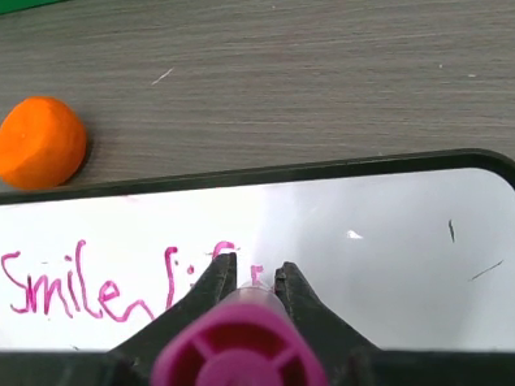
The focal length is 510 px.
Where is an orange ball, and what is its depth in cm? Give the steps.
Pixel: (38, 148)
Edge pixels: (4, 181), (73, 112)
Size in pixels = √((73 − 4)² + (181 − 112)²) = 98 px
Actual size ≈ 8.0 cm
Distance = focal length × actual size ÷ size in pixels = 510 × 8.0 ÷ 98 = 41.6 cm
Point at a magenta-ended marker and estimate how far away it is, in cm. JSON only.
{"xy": [238, 382], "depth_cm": 4.8}
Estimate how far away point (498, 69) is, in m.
0.312
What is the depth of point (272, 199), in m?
0.186
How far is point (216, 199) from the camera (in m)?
0.194
